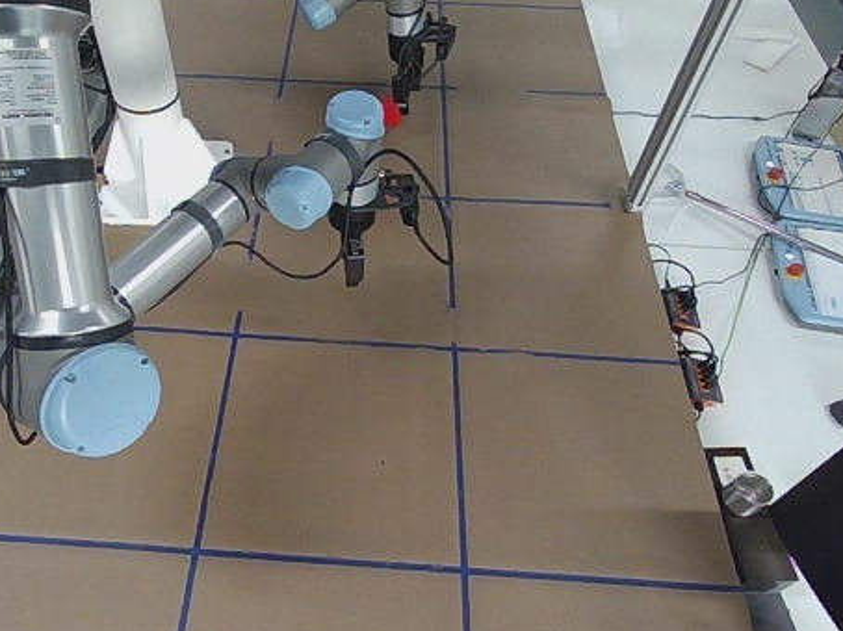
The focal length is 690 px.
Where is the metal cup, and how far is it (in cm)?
(743, 494), 108.6 cm
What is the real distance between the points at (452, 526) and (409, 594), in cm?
12.7
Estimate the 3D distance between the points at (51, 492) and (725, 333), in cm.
129.5
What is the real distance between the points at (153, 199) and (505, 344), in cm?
75.2
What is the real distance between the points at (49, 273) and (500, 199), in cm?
107.8
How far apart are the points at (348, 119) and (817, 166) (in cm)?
156.2
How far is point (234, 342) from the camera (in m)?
1.245
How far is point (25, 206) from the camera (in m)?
0.619
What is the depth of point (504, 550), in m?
1.027
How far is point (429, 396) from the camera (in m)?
1.182
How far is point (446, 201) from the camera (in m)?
1.461
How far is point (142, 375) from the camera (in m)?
0.676
